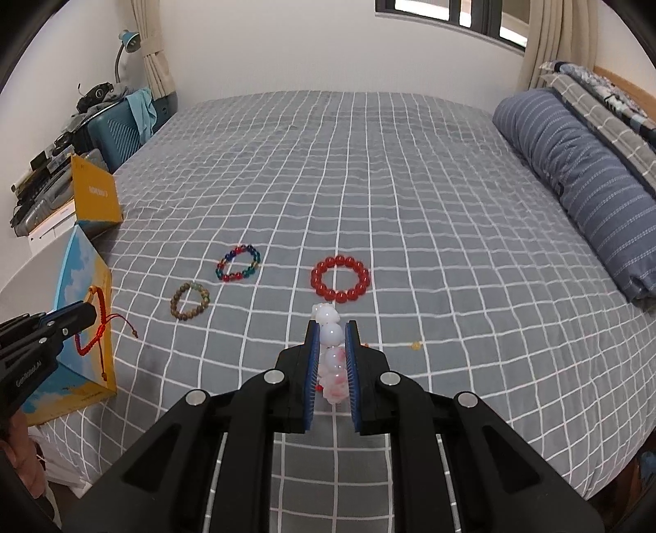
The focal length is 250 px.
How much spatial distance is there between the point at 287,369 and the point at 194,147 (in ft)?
2.81

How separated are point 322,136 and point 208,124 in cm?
49.5

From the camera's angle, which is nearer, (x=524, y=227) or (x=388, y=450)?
(x=388, y=450)

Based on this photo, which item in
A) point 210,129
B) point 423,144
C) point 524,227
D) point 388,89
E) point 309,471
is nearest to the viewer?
point 309,471

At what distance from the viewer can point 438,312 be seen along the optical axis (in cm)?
28.4

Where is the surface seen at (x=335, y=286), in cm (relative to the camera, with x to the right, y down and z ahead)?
(0.1, 2.4, 31.2)

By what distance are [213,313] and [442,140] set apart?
0.79 metres

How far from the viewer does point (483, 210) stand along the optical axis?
0.44 meters

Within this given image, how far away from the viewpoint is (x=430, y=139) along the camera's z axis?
0.69 m

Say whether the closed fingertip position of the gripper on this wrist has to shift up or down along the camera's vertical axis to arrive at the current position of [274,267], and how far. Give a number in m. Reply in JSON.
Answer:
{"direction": "up", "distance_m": 0.037}

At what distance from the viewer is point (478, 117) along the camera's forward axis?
0.78 m

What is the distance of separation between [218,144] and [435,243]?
0.70m

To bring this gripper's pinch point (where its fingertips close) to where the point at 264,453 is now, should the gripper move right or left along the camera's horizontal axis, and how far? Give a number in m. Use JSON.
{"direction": "left", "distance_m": 0.017}

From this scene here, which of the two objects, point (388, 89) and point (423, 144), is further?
point (388, 89)

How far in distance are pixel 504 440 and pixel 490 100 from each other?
1297mm

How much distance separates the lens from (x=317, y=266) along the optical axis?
0.33 meters

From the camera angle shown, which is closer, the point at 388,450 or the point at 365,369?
the point at 365,369

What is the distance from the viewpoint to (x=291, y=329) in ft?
0.89

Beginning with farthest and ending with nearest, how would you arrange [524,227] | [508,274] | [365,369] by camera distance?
[524,227], [508,274], [365,369]

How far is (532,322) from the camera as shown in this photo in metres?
0.26

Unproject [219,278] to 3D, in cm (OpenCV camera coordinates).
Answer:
(-15.6, 1.5, 31.9)

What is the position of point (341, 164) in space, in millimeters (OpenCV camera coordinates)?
(17, -237, 550)

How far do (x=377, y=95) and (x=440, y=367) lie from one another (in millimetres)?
1004

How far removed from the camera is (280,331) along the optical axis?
0.880 feet

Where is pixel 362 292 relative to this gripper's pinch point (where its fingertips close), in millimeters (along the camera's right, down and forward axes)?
(33, -6, 172)

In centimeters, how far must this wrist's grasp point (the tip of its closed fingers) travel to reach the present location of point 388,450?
15.4

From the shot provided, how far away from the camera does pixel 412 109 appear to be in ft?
2.53
